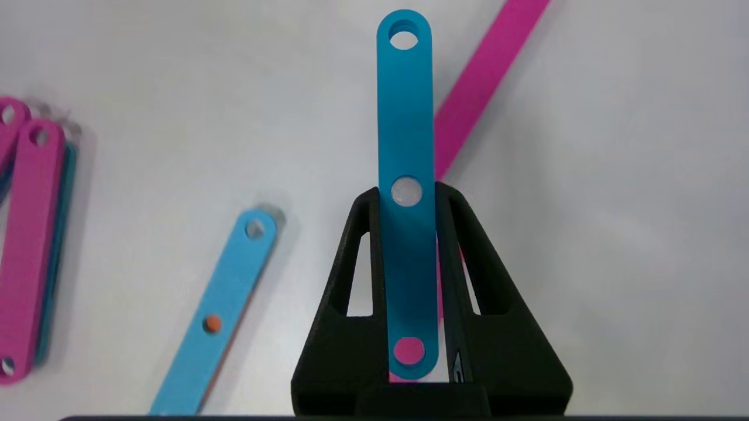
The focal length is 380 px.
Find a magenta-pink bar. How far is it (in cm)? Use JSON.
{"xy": [461, 110], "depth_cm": 18.7}
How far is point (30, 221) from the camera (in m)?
0.182
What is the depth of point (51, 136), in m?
0.184
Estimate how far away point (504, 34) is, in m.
0.189
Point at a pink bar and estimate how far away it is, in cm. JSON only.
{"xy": [37, 168], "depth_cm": 18.3}
